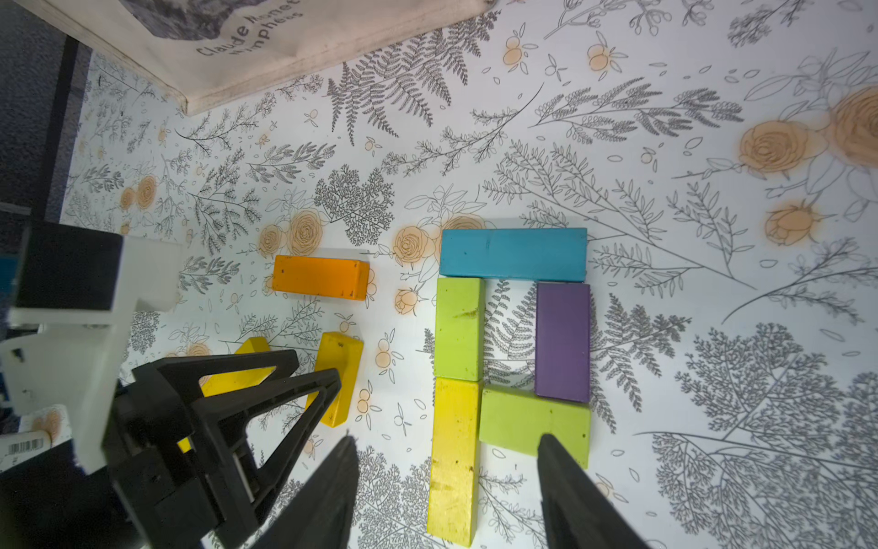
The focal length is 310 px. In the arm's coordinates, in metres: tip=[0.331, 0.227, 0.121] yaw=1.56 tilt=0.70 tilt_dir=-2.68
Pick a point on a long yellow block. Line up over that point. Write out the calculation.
Long yellow block: at (458, 395)
Where the gripper would land: (502, 392)
Gap right in the image ≈ -0.027 m
Gap up in the image ≈ -0.004 m
Image right, in the arm's axes = (cos(yaw), sin(yaw)) = (cos(1.56), sin(1.56)) = (0.011, 1.000)
Image up, in the arm's axes = (-sin(yaw), cos(yaw)) = (-1.000, 0.011)
Move = gap right * image right + gap up * image up = -0.027 * (0.011, 1.000) + (-0.004) * (-1.000, 0.011) = (0.004, -0.027) m
Goal = tip + move = (0.331, 0.227) + (0.004, -0.027) = (0.335, 0.200) m
Distance to move = sqrt(0.004^2 + (-0.027)^2) = 0.027 m
Lined up before moving (within 0.02 m)? 0.027 >= 0.02, so no
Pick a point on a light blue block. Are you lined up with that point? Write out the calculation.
Light blue block: at (532, 254)
Where the gripper would land: (502, 392)
Gap right in the image ≈ 0.020 m
Gap up in the image ≈ 0.075 m
Image right, in the arm's axes = (cos(yaw), sin(yaw)) = (cos(1.56), sin(1.56)) = (0.011, 1.000)
Image up, in the arm's axes = (-sin(yaw), cos(yaw)) = (-1.000, 0.011)
Move = gap right * image right + gap up * image up = 0.020 * (0.011, 1.000) + 0.075 * (-1.000, 0.011) = (-0.075, 0.021) m
Goal = tip + move = (0.331, 0.227) + (-0.075, 0.021) = (0.256, 0.248) m
Distance to move = sqrt((-0.075)^2 + 0.021^2) = 0.078 m
Lined up (within 0.02 m)? 0.078 >= 0.02, so no
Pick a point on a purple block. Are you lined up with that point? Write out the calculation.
Purple block: at (562, 300)
Where the gripper would land: (502, 392)
Gap right in the image ≈ 0.035 m
Gap up in the image ≈ 0.050 m
Image right, in the arm's axes = (cos(yaw), sin(yaw)) = (cos(1.56), sin(1.56)) = (0.011, 1.000)
Image up, in the arm's axes = (-sin(yaw), cos(yaw)) = (-1.000, 0.011)
Move = gap right * image right + gap up * image up = 0.035 * (0.011, 1.000) + 0.050 * (-1.000, 0.011) = (-0.050, 0.036) m
Goal = tip + move = (0.331, 0.227) + (-0.050, 0.036) = (0.281, 0.263) m
Distance to move = sqrt((-0.050)^2 + 0.036^2) = 0.062 m
Lined up (within 0.02 m)? 0.062 >= 0.02, so no
